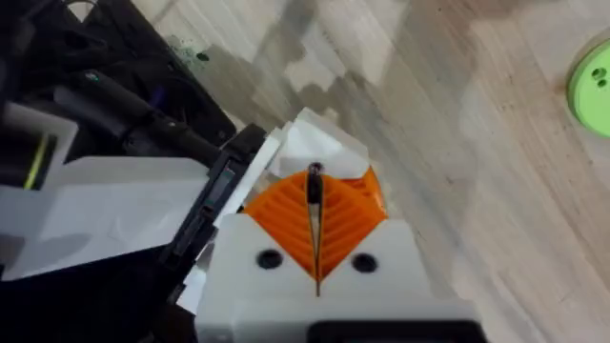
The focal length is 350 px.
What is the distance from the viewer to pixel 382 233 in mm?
130

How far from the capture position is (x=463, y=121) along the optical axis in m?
0.345

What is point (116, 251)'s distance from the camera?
185 millimetres

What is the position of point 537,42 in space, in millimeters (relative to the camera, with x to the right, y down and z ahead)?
(197, -108, 301)

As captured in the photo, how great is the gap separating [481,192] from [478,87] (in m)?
0.115

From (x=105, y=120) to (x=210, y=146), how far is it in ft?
0.206

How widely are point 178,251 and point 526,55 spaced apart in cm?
32.7

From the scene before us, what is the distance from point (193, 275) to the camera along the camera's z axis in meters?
0.252

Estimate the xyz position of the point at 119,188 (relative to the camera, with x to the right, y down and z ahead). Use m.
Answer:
(-0.085, 0.010, 0.157)

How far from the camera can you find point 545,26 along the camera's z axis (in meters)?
0.295

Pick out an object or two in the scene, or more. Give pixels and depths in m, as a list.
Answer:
- small dark screw [315, 184]: 0.170 m

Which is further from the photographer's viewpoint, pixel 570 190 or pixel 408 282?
pixel 570 190

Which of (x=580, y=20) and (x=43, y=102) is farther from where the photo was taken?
(x=580, y=20)

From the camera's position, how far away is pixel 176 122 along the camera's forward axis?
0.233 meters

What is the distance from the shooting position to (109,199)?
15.7 centimetres

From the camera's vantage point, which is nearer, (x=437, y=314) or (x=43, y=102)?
(x=437, y=314)

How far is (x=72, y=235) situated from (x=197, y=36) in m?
0.278

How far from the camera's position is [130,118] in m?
0.216
